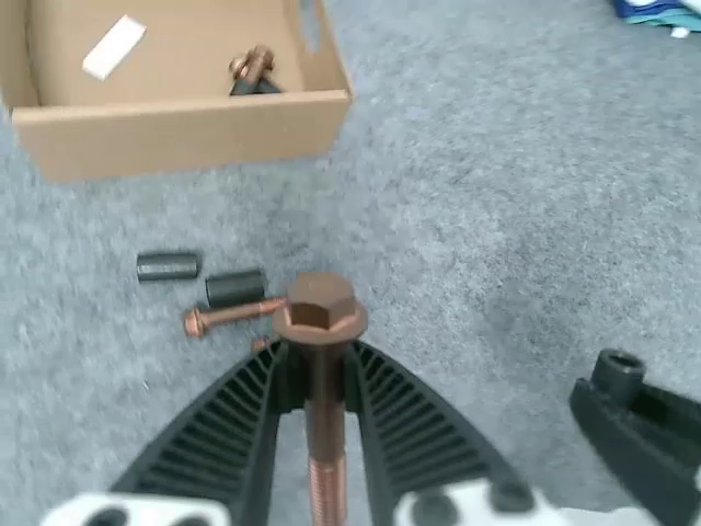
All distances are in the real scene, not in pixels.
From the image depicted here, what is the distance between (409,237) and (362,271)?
4.8 centimetres

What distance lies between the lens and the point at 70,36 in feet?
1.143

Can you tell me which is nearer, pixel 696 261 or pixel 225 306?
pixel 225 306

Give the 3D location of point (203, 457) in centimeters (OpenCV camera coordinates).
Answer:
(-2.5, 3.4, 8.7)

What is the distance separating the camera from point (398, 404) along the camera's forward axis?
9.9 cm

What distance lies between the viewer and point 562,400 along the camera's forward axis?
1.158ft

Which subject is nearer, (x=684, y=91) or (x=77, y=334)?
(x=77, y=334)

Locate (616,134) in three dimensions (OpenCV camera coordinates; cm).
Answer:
(25.1, -12.1, 46.6)

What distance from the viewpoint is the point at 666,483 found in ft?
0.539

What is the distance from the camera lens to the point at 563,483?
331 mm

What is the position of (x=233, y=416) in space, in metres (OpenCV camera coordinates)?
(-0.022, 0.030, 0.097)

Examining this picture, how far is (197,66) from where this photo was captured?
36.8cm

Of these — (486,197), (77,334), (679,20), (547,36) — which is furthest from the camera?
(679,20)

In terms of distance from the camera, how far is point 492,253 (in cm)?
38.1

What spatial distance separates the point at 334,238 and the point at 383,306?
5.9 centimetres

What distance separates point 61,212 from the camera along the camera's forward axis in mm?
308

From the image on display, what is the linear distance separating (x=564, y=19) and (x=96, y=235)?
1.588 feet

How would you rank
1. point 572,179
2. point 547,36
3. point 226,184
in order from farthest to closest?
1. point 547,36
2. point 572,179
3. point 226,184

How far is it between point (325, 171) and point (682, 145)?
0.368 meters

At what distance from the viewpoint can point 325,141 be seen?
0.351 m

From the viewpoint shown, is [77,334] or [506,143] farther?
[506,143]

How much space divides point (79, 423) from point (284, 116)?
0.211 m
